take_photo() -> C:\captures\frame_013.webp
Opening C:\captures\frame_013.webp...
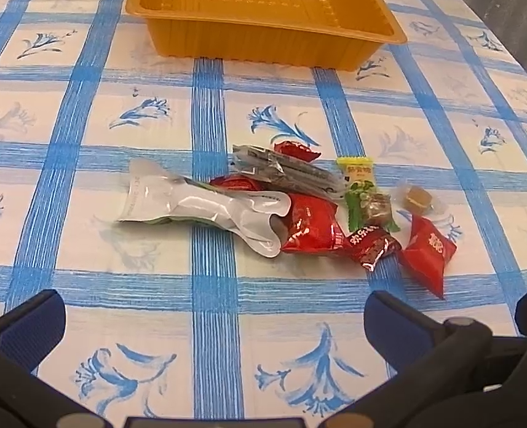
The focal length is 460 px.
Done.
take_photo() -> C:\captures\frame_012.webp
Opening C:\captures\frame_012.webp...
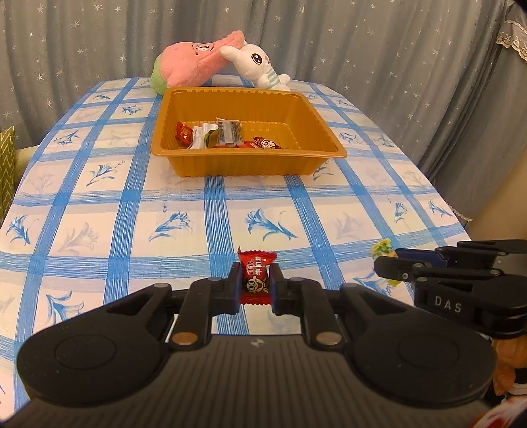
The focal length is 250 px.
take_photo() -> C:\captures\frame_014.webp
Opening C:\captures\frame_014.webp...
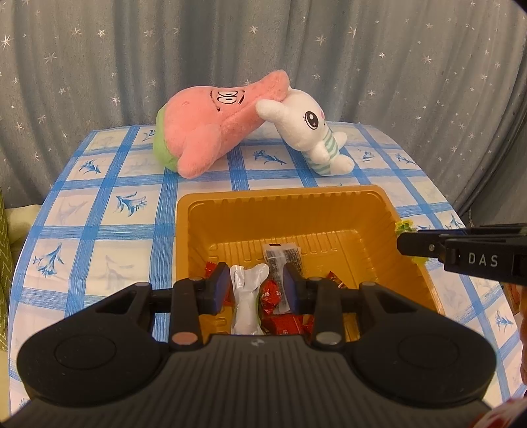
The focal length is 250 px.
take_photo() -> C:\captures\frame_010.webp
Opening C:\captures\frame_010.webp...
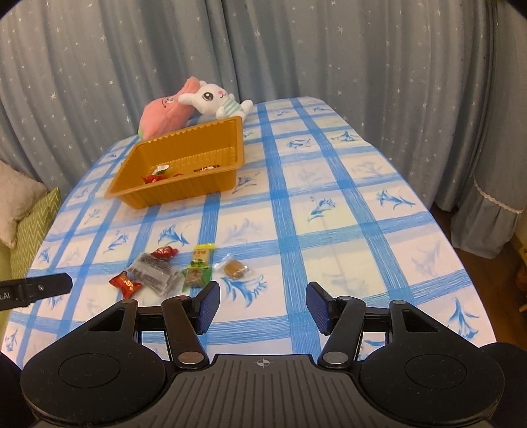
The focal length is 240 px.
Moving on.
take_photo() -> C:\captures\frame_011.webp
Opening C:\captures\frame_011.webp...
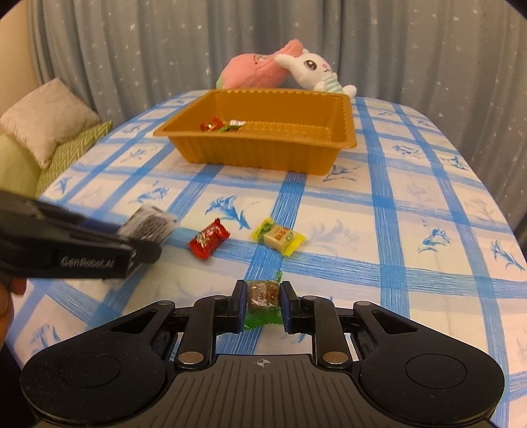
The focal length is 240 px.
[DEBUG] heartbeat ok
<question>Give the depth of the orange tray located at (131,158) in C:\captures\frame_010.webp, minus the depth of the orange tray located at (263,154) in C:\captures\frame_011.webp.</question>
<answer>17.7 cm</answer>
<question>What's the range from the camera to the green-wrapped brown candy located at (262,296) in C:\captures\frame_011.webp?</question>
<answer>About 13.0 cm</answer>
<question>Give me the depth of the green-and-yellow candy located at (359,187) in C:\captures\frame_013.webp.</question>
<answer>About 34.8 cm</answer>
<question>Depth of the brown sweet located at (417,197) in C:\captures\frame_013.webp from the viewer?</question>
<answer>About 35.1 cm</answer>
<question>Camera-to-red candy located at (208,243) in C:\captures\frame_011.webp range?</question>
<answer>About 21.8 cm</answer>
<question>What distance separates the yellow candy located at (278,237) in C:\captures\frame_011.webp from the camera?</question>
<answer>About 22.2 cm</answer>
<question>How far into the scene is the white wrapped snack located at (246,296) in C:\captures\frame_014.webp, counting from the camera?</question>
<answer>About 24.0 cm</answer>
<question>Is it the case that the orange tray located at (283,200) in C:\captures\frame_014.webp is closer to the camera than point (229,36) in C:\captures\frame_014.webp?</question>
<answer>Yes</answer>
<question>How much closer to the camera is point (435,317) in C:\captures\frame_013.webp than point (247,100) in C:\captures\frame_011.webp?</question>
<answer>12.6 cm</answer>
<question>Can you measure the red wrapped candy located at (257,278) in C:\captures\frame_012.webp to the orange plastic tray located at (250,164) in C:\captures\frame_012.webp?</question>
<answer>About 21.8 cm</answer>
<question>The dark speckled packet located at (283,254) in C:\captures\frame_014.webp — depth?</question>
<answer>About 27.8 cm</answer>
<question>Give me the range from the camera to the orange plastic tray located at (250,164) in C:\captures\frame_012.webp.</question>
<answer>About 33.6 cm</answer>
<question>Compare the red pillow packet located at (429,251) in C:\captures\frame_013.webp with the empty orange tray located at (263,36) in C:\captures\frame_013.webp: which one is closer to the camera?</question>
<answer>The red pillow packet</answer>
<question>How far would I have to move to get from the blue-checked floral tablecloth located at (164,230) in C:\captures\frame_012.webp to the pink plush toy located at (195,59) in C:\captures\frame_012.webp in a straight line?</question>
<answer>About 41.5 cm</answer>
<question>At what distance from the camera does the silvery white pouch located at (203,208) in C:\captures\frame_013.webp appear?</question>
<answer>About 29.4 cm</answer>
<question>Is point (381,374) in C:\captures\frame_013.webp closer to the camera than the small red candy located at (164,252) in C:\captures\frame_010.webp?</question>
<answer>Yes</answer>
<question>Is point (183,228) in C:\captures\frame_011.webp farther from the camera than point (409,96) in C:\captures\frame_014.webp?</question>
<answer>No</answer>
